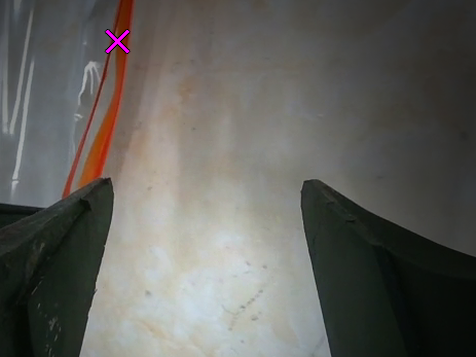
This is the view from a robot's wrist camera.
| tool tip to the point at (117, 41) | 5.6 inches |
